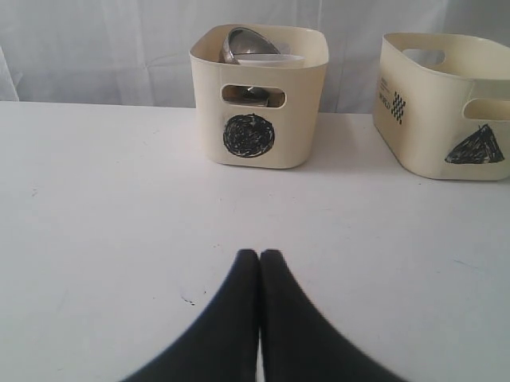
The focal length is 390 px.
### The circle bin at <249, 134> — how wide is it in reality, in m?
0.182 meters.

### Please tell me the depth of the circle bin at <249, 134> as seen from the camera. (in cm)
56.5 centimeters.

